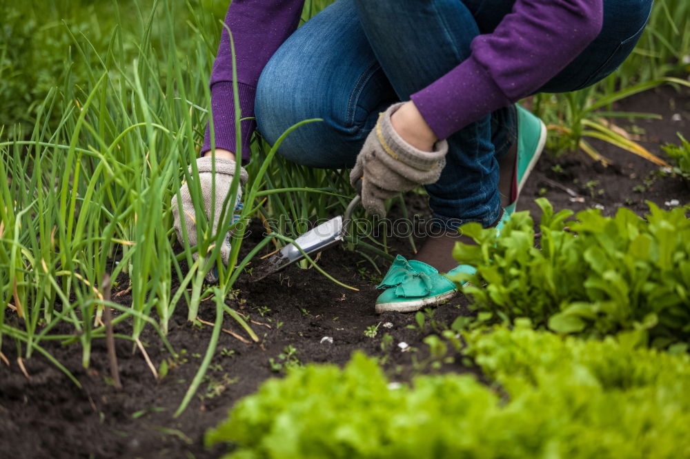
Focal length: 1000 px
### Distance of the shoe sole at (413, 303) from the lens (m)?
1.16 m.

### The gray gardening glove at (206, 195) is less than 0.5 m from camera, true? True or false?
False.

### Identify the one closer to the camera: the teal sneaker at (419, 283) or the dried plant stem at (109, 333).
The dried plant stem.

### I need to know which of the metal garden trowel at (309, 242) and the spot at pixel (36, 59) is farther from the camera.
The spot at pixel (36, 59).

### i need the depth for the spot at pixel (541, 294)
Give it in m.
0.98 m.

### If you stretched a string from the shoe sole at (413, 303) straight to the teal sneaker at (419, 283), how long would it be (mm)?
27 mm.

